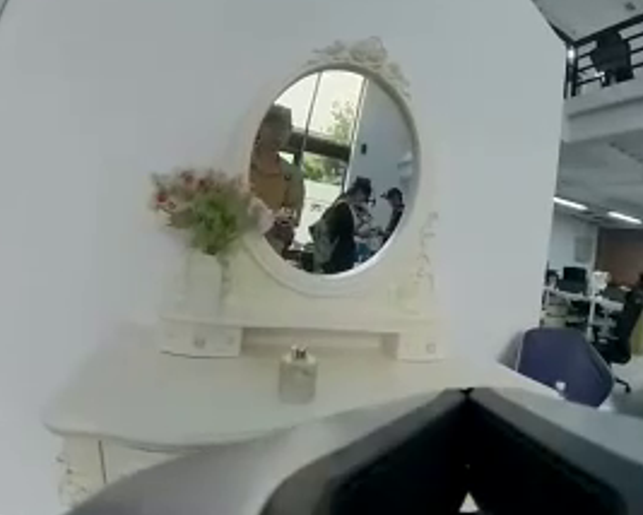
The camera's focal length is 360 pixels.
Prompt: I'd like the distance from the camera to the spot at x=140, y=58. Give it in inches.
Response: 31.9 inches.

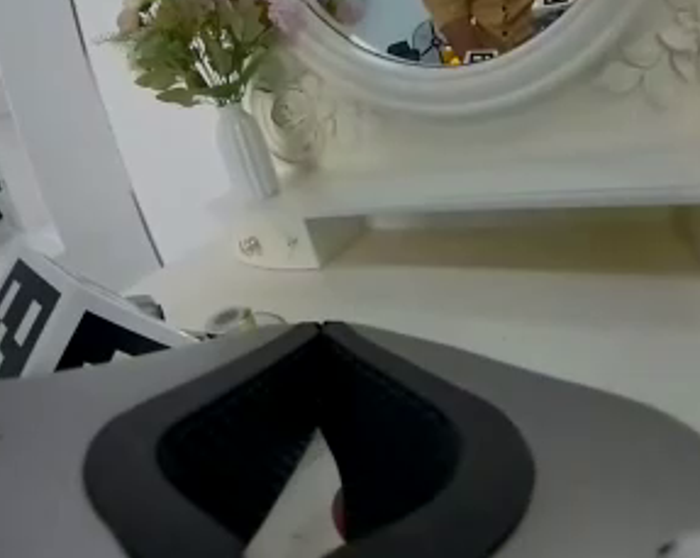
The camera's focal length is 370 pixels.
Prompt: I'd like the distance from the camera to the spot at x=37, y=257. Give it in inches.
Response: 4.9 inches.

